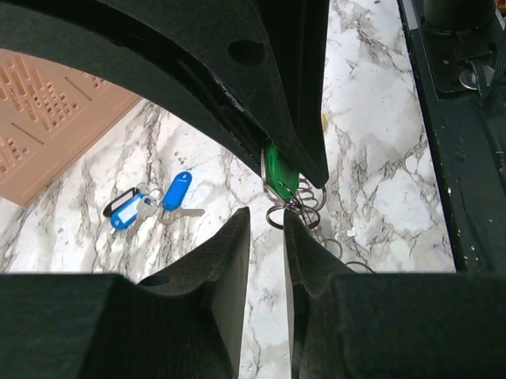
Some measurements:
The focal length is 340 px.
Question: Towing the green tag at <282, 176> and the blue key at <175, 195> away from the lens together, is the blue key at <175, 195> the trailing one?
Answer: no

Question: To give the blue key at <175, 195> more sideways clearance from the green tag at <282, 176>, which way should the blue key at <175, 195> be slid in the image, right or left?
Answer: left

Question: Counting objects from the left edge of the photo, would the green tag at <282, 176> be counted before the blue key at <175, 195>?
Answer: no

